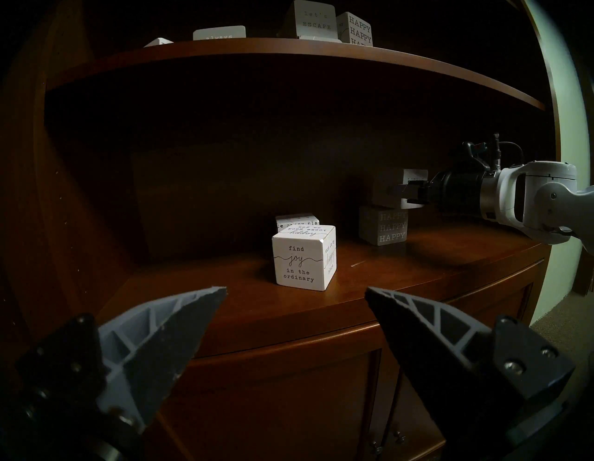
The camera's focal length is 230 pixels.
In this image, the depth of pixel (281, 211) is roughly 54 cm.
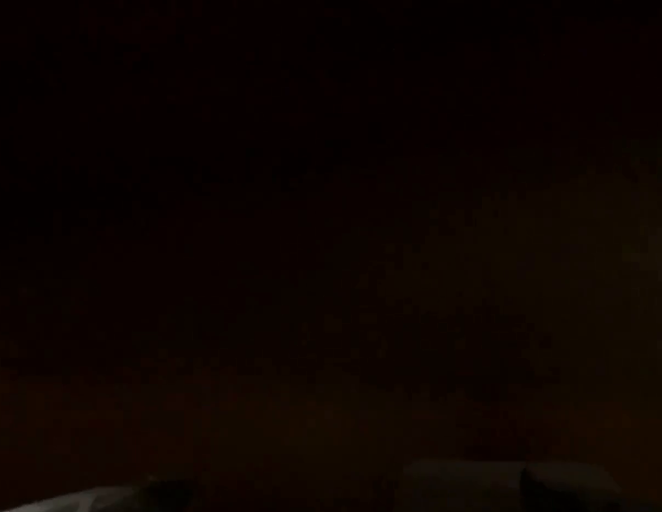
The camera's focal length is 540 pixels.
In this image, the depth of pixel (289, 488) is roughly 31 cm.
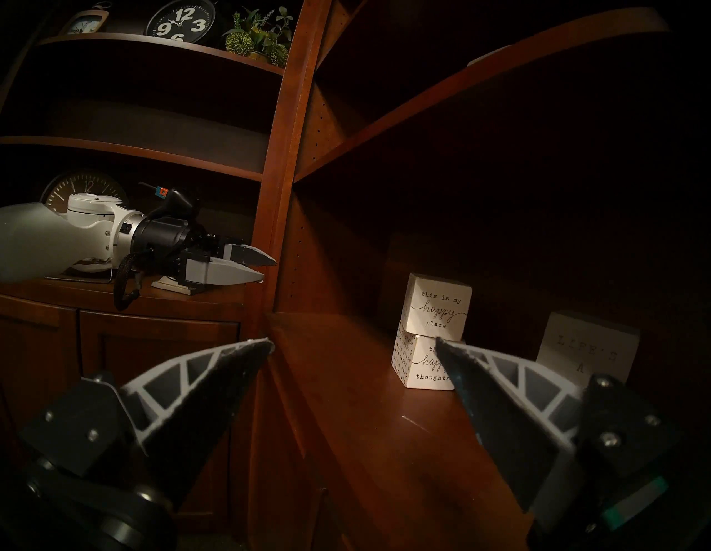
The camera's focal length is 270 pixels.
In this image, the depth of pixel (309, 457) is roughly 25 cm.
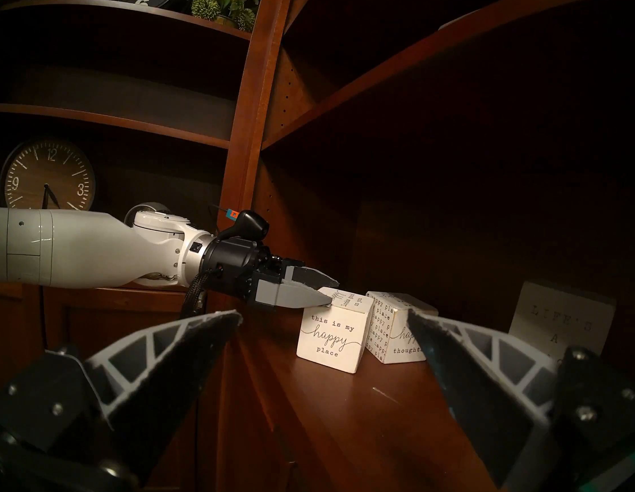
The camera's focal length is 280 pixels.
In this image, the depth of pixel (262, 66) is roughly 57 cm.
